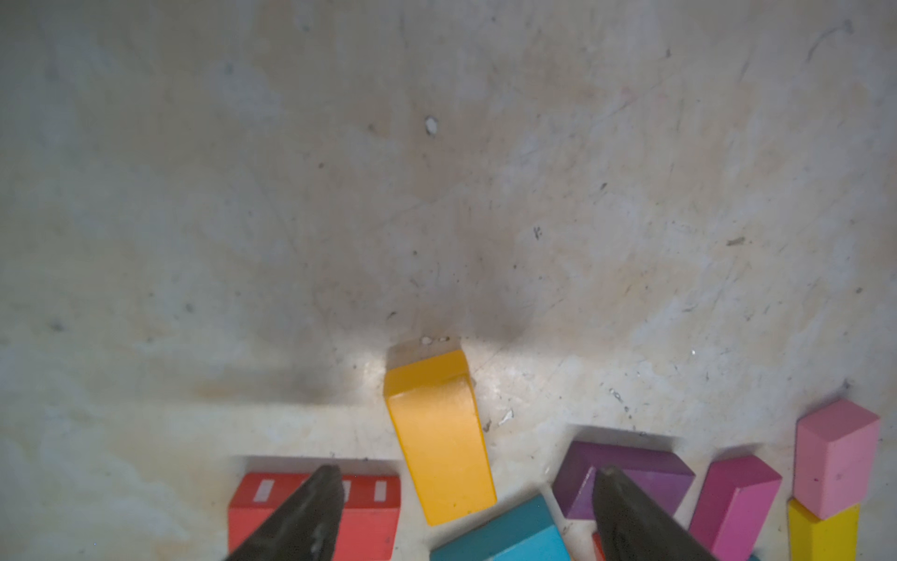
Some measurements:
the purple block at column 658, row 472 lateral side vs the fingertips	right
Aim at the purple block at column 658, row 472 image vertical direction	down
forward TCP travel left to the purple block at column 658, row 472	3 cm
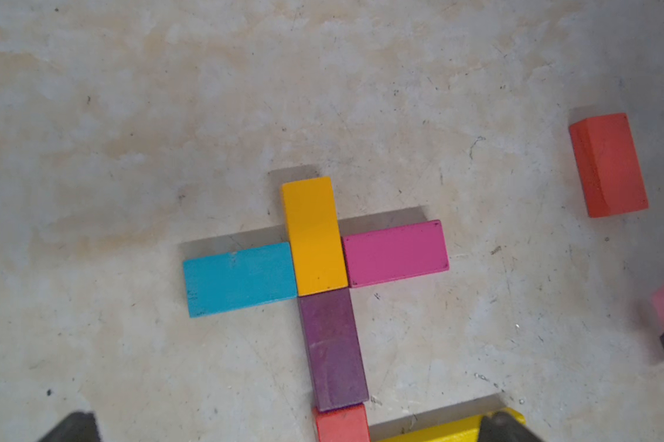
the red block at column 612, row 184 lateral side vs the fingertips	right
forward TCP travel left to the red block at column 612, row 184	16 cm
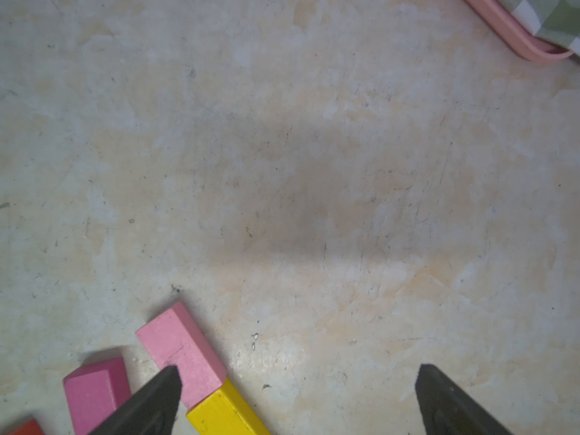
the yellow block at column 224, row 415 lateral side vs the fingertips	left
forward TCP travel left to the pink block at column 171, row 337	5 cm
